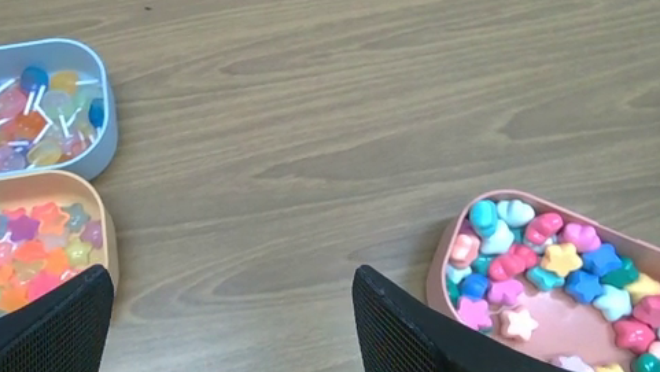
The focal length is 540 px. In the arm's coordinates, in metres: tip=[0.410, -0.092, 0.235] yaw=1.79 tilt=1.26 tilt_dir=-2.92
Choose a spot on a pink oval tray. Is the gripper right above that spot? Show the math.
Pink oval tray: at (572, 327)
Where the gripper would land: (240, 363)
Offset right in the image ~ 0.221 m
Offset up in the image ~ 0.021 m
Image right, in the arm's axes = (cos(yaw), sin(yaw)) = (cos(1.79), sin(1.79)) = (-0.217, 0.976)
Image up, in the arm's axes = (-sin(yaw), cos(yaw)) = (-0.976, -0.217)
Move = offset right * image right + offset up * image up = 0.221 * (-0.217, 0.976) + 0.021 * (-0.976, -0.217) = (-0.068, 0.211) m
Goal = tip + move = (0.410, -0.092) + (-0.068, 0.211) = (0.342, 0.119) m
Length of the move = sqrt((-0.068)**2 + 0.211**2) = 0.222 m
Lined up (within 0.02 m)? 0.222 >= 0.02, so no
